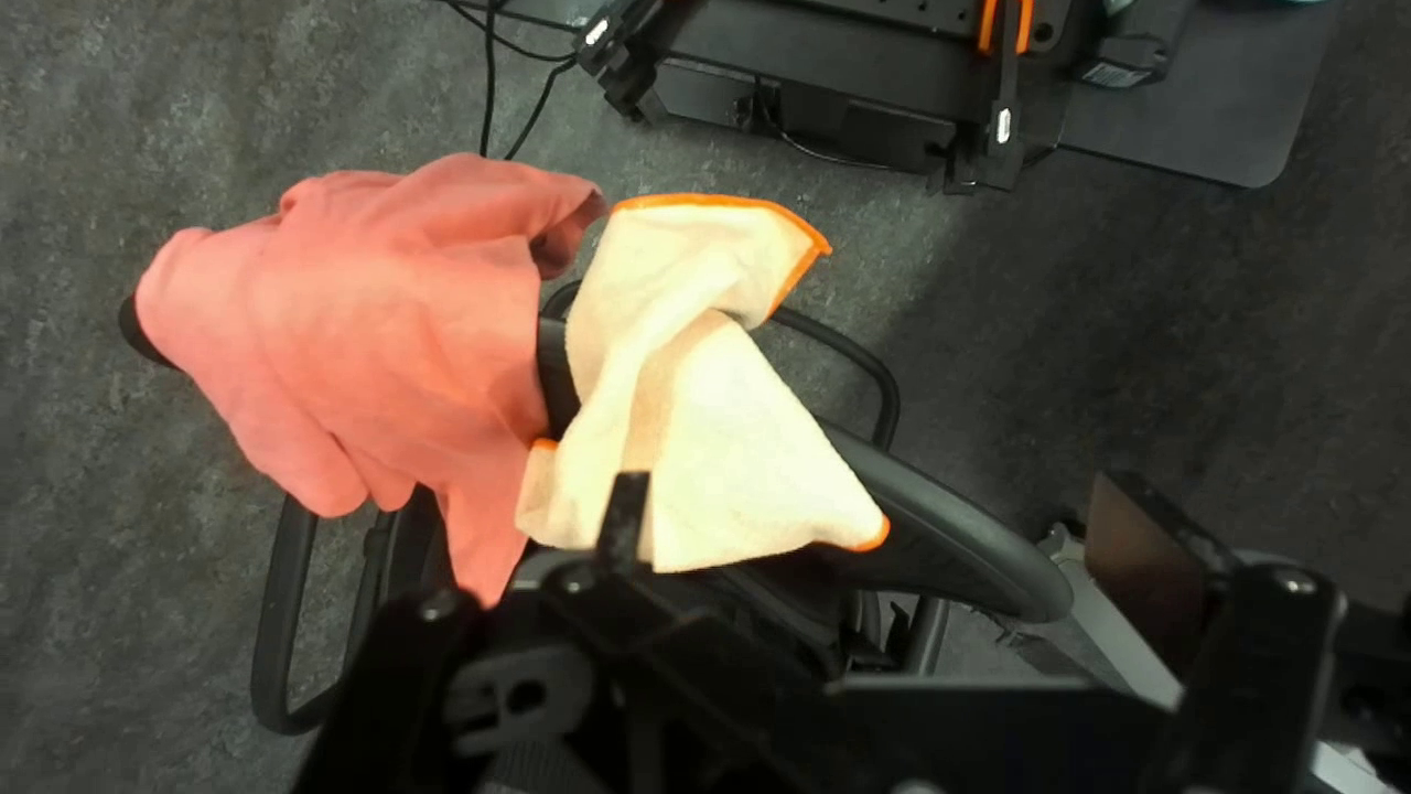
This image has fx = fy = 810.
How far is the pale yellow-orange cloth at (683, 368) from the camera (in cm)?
36.6
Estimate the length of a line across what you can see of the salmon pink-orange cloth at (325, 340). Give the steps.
Physical size ≈ 19.9 cm
Endpoints: (135, 295), (540, 392)
Size in pixels = √((540 − 135)² + (392 − 295)²) = 416 px
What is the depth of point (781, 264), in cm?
39.3
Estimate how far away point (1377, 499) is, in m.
1.246
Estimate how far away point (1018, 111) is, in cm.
48.5
